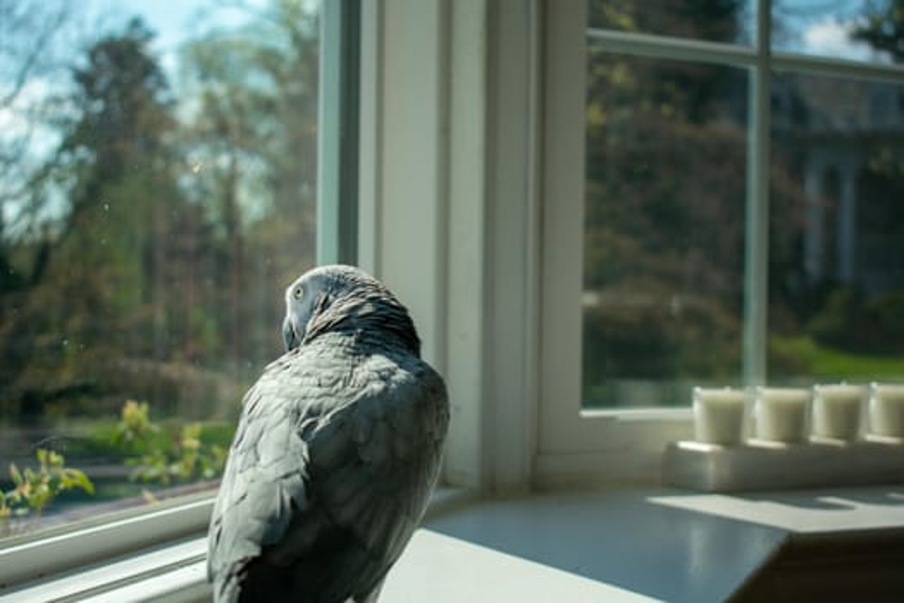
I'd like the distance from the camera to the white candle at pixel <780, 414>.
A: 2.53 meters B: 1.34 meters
B
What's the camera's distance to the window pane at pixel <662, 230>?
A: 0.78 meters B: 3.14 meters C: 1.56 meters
C
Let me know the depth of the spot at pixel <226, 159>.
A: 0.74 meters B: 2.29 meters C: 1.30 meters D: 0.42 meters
C
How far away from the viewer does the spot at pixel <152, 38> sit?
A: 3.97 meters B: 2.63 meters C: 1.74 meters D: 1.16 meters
D
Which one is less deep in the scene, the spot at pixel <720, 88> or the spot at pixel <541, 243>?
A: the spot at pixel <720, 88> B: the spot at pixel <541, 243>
B
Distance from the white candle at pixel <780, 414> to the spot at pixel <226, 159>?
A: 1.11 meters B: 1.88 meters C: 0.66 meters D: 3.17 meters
C
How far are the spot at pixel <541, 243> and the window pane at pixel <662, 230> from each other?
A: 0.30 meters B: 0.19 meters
A
